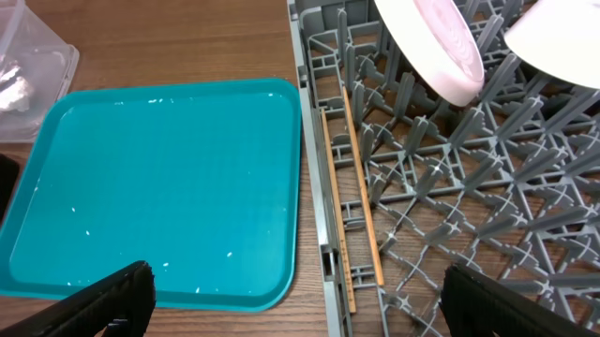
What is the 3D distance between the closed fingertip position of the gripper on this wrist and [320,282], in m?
0.26

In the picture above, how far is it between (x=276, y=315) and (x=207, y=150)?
0.758 ft

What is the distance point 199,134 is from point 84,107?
0.719 feet

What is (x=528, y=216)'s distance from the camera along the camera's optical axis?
31.3cm

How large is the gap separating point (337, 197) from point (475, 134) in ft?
0.60

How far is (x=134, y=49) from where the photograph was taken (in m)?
0.53

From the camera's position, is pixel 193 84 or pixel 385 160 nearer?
pixel 385 160

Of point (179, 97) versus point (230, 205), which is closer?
point (230, 205)

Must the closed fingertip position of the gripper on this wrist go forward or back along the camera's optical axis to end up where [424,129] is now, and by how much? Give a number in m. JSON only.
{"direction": "forward", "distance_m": 0.205}

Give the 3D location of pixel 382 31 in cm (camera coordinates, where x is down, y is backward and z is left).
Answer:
(-17.5, -39.0, -10.9)

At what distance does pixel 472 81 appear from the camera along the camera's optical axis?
0.28 meters

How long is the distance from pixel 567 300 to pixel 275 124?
0.37 m

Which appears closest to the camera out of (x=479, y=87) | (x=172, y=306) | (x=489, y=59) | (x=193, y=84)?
(x=479, y=87)

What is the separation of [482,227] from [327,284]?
173mm

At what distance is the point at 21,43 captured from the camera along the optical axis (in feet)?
1.45

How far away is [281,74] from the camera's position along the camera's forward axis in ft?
1.50

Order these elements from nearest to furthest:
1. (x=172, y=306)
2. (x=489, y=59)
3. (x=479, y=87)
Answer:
(x=479, y=87) → (x=172, y=306) → (x=489, y=59)

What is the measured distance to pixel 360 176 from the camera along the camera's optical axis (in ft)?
1.14

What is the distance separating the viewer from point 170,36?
0.52 m

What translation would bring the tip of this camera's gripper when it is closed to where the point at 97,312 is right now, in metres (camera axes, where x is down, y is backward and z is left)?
(-0.002, 0.026, 0.046)

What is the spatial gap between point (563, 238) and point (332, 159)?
24.6cm

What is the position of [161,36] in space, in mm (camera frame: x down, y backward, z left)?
(-229, -527, 236)

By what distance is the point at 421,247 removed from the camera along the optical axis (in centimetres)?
33.3

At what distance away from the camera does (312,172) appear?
0.28 metres

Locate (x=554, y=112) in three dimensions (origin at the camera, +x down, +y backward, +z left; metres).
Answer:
(-0.065, -0.359, -0.306)

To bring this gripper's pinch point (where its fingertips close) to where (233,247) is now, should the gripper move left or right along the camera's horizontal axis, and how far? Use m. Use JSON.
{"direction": "left", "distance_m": 0.076}

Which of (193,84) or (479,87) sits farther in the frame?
(193,84)
